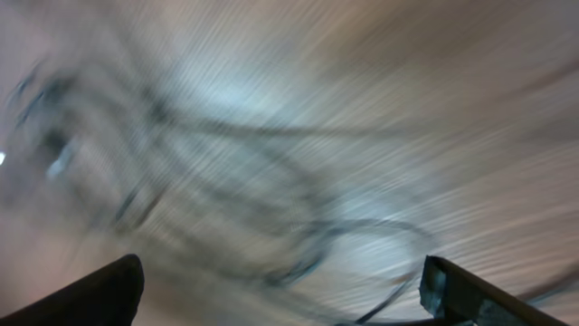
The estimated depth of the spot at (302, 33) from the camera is 129mm.
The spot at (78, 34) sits 175mm from the camera.
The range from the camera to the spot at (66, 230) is 334mm.
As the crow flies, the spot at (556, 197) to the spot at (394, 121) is 77mm.
